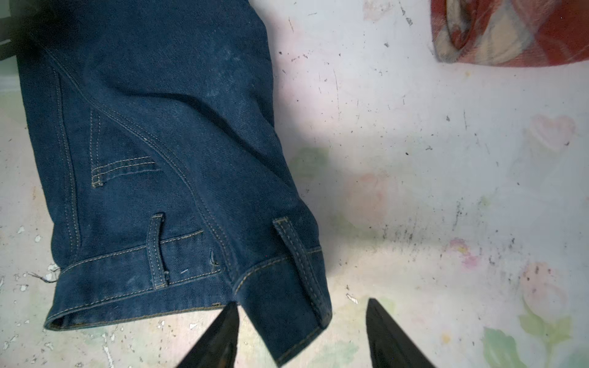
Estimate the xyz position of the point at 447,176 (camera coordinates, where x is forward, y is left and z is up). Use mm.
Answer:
(191, -137, 13)

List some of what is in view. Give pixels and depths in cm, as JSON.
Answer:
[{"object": "plaid skirt", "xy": [510, 34], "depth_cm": 16.7}]

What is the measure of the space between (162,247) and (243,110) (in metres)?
0.134

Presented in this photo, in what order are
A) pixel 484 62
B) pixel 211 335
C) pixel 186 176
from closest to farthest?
pixel 211 335, pixel 186 176, pixel 484 62

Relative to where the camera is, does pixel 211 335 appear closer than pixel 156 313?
Yes

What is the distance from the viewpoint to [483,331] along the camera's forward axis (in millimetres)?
175

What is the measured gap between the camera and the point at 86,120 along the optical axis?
20.8cm

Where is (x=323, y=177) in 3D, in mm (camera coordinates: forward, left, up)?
(200, -24, 13)

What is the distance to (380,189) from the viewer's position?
19.5 cm

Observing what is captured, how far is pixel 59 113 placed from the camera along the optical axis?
21.2cm

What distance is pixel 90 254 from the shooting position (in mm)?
185

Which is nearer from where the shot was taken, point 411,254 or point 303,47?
point 411,254

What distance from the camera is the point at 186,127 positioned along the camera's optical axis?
0.165 m

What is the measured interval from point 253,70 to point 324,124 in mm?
80

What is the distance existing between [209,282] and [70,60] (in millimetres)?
241

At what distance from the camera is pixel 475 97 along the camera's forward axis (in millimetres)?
197

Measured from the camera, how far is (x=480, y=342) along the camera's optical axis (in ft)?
0.572

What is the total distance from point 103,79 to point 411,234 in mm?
311
